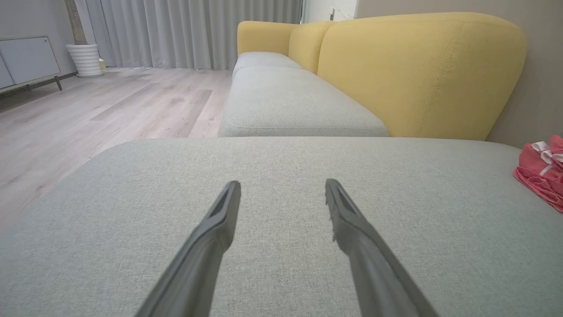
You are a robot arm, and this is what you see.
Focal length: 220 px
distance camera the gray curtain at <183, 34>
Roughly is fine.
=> 314 cm
